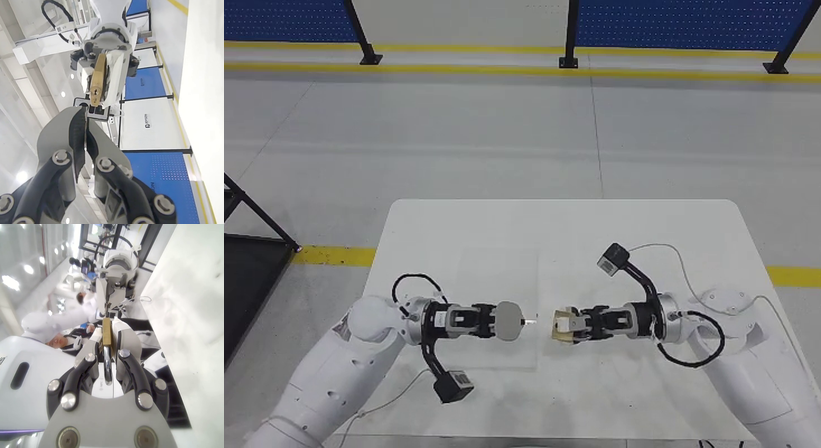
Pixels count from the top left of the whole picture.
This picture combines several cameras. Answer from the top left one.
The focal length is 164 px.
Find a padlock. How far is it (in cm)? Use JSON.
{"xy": [97, 81], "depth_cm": 15.1}
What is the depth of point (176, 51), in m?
2.99
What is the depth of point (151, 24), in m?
5.20
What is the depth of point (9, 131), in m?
3.27
